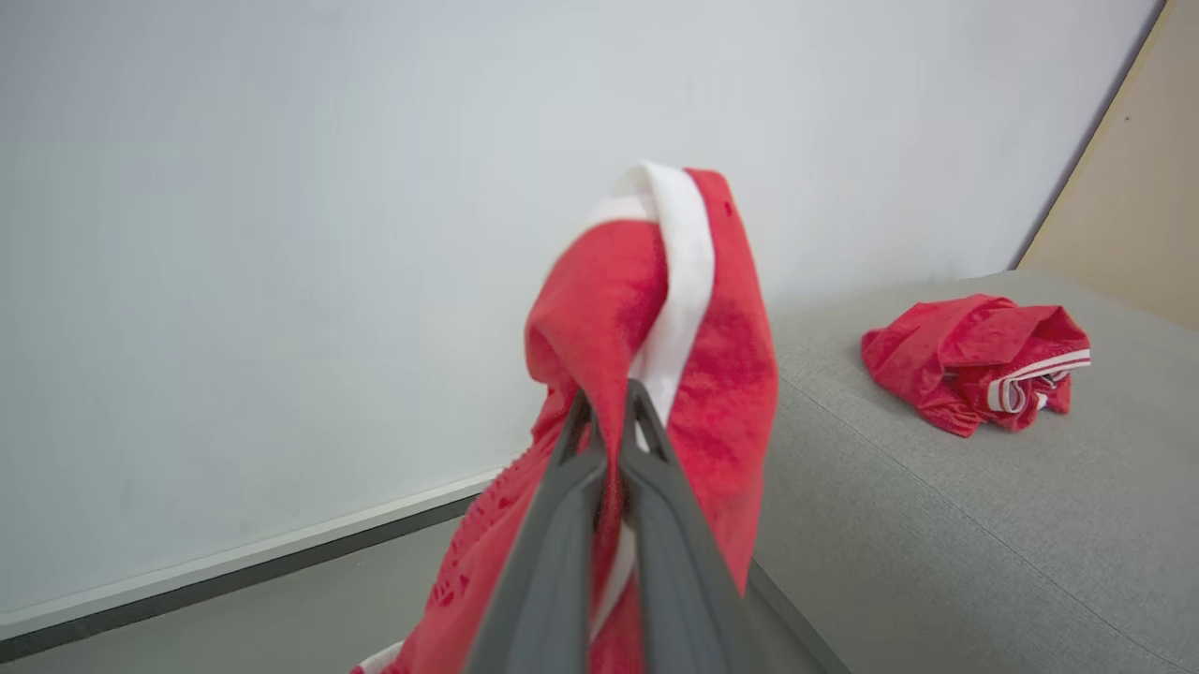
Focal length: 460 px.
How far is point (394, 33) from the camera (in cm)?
35.0
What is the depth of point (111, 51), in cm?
27.3
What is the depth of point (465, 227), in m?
0.46
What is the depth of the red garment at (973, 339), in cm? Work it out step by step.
True size ~ 12.2 cm
Opposite edges: (968, 296), (985, 421)
Size in pixels = sqrt((985 - 968)**2 + (421 - 296)**2) = 126 px
Depth = focal length * true size / size in pixels = 460 * 12.2 / 126 = 44.5 cm
